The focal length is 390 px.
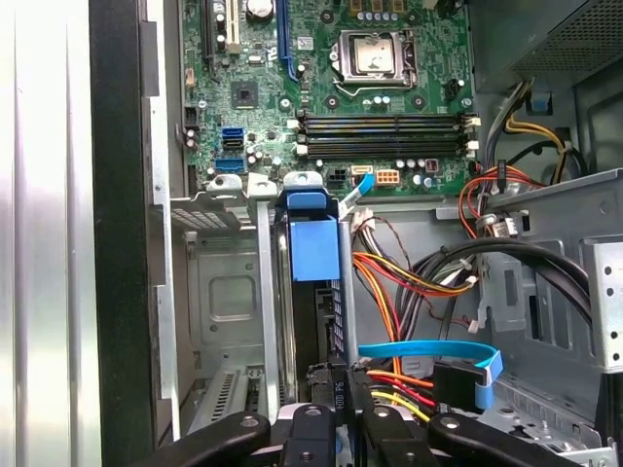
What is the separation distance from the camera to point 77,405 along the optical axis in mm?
306

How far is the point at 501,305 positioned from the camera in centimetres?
28.7

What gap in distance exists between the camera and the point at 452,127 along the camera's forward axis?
1.090 ft

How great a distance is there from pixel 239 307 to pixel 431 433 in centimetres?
23.8

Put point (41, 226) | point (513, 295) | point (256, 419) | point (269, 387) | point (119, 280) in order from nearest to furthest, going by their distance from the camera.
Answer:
point (256, 419) < point (119, 280) < point (269, 387) < point (513, 295) < point (41, 226)

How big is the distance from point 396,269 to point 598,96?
0.261 metres

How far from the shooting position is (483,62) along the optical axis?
34.1cm

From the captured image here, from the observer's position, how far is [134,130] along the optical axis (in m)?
0.151

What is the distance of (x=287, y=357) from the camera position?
17.4 cm

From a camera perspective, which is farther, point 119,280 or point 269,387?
point 269,387

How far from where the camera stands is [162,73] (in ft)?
0.527

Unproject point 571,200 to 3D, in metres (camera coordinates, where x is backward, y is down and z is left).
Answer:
(-0.238, -0.023, -0.163)

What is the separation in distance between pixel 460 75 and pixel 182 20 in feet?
0.803

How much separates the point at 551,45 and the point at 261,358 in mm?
326

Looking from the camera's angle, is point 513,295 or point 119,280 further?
point 513,295

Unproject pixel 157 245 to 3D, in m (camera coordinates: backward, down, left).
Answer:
(-0.155, 0.003, 0.062)

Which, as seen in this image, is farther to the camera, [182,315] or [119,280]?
[182,315]

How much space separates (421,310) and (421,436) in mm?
244

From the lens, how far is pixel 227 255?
12.70 inches

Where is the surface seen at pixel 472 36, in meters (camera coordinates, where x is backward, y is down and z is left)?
(-0.347, -0.184, -0.147)

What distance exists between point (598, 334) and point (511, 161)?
8.19 inches

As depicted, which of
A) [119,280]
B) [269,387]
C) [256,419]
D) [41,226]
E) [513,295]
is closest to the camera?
[256,419]

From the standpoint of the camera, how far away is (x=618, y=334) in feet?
0.597
